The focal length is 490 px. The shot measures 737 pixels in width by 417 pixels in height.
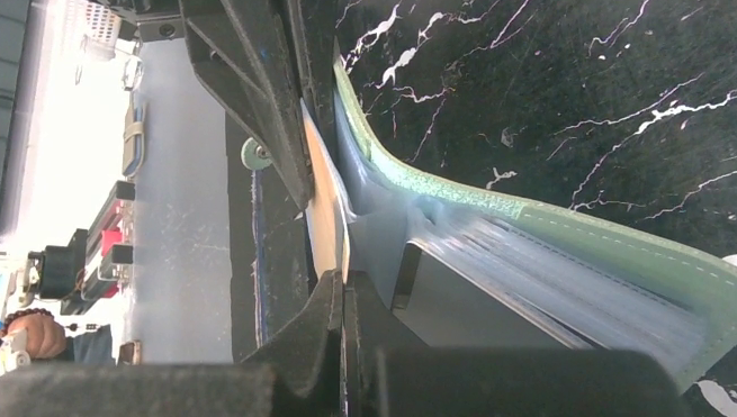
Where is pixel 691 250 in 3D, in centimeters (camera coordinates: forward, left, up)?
(13.2, -8.6, -1.1)

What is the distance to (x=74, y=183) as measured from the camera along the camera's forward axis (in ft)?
6.717

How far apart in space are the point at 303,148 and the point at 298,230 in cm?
20.2

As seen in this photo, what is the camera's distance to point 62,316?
1027mm

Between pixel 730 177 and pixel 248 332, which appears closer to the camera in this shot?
pixel 730 177

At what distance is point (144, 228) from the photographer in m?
0.709

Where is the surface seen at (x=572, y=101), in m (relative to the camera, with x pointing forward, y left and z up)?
(0.193, -0.079, 0.042)

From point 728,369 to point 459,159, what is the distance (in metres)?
0.131

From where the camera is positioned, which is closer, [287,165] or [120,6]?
[287,165]

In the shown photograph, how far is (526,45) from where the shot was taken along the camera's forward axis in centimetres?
21.3

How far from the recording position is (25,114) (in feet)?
6.760

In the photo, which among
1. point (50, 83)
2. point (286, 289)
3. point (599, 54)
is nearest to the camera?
point (599, 54)

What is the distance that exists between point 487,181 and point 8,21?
2.698 m

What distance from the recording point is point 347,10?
1.096ft

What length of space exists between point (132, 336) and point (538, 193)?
0.668 metres

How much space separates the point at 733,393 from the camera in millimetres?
140

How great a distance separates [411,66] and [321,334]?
8.30 inches

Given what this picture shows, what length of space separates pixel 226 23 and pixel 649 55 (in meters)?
0.148

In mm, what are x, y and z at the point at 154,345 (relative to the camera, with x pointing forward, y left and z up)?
(593, 266, -171)

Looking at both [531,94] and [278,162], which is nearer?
[278,162]

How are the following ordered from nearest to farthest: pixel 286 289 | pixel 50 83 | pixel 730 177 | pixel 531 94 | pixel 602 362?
pixel 602 362, pixel 730 177, pixel 531 94, pixel 286 289, pixel 50 83

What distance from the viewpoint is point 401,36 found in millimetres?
284

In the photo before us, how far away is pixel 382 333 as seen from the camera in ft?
0.299
